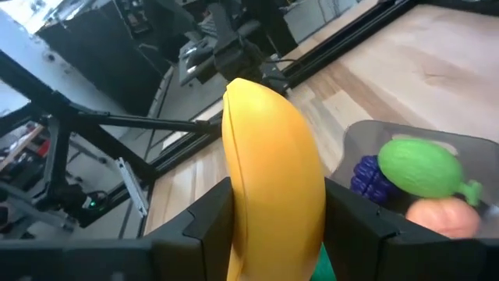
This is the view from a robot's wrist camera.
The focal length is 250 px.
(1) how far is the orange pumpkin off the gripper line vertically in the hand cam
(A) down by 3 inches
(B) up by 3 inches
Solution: A
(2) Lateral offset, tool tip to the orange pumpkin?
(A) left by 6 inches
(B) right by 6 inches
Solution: B
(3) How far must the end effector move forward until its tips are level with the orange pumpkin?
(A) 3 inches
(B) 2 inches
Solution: A
